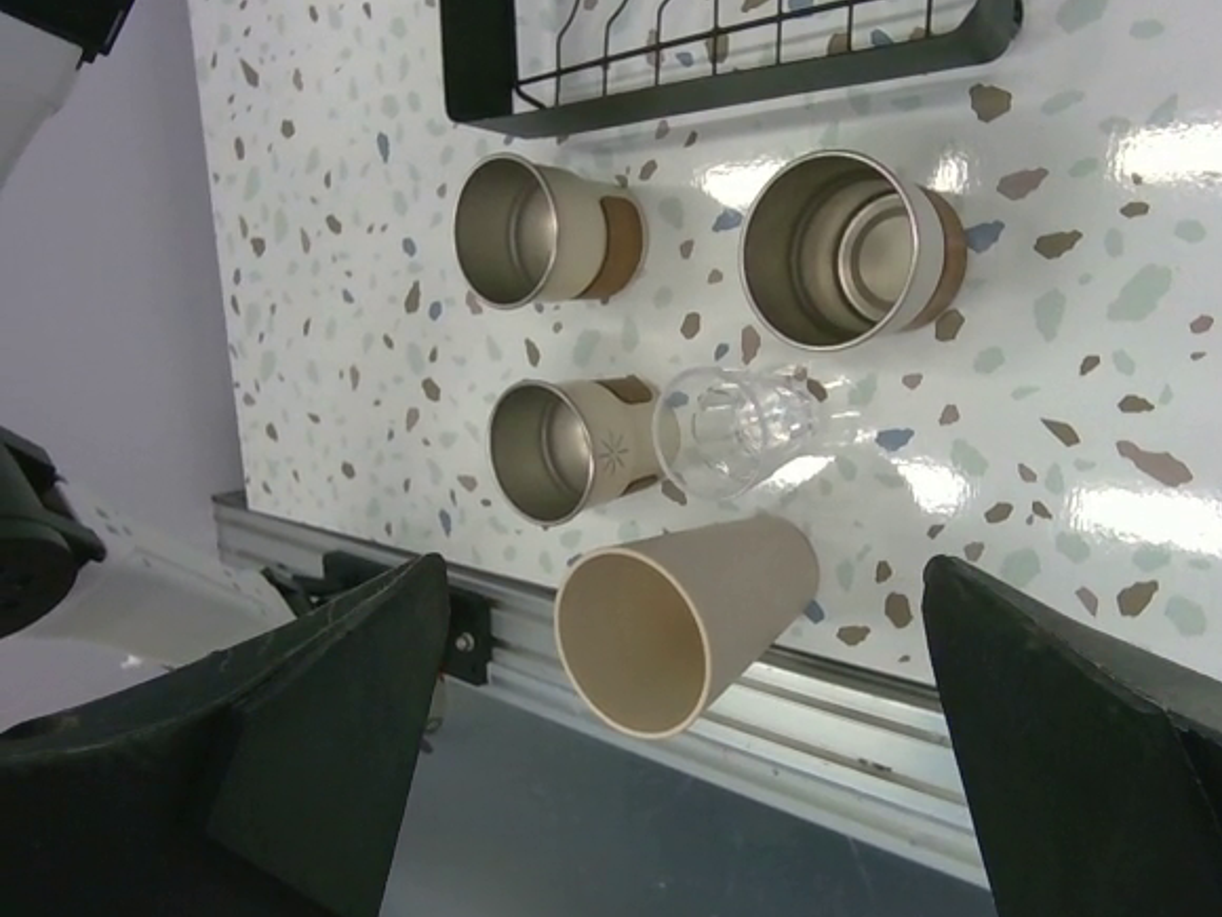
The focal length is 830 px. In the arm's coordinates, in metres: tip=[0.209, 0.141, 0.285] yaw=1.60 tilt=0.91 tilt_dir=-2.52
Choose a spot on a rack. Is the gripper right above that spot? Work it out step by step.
Rack: at (527, 74)
Spot straight below the gripper: (1043, 436)
Offset right in the image ≈ -0.306 m
Offset up in the image ≈ 0.202 m
Image right, in the arm's axes = (cos(yaw), sin(yaw)) = (cos(1.60), sin(1.60)) = (-0.029, 1.000)
Image up, in the arm's axes = (-sin(yaw), cos(yaw)) = (-1.000, -0.029)
Move = offset right × image right + offset up × image up = -0.306 × (-0.029, 1.000) + 0.202 × (-1.000, -0.029) = (-0.193, -0.312) m
New position = tip + move = (0.209, 0.141) + (-0.193, -0.312) = (0.016, -0.171) m
Length of the move = √((-0.193)² + (-0.312)²) = 0.367 m
Lined up (within 0.02 m)? 0.367 ≥ 0.02, so no
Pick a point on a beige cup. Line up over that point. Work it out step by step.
Beige cup: at (666, 616)
Spot straight below the gripper: (1043, 436)
Offset right in the image ≈ -0.162 m
Offset up in the image ≈ -0.097 m
Image right, in the arm's axes = (cos(yaw), sin(yaw)) = (cos(1.60), sin(1.60)) = (-0.029, 1.000)
Image up, in the arm's axes = (-sin(yaw), cos(yaw)) = (-1.000, -0.029)
Move = offset right × image right + offset up × image up = -0.162 × (-0.029, 1.000) + (-0.097) × (-1.000, -0.029) = (0.102, -0.159) m
New position = tip + move = (0.209, 0.141) + (0.102, -0.159) = (0.311, -0.018) m
Length of the move = √(0.102² + (-0.159)²) = 0.189 m
Already lined up (within 0.02 m)? 0.189 ≥ 0.02, so no
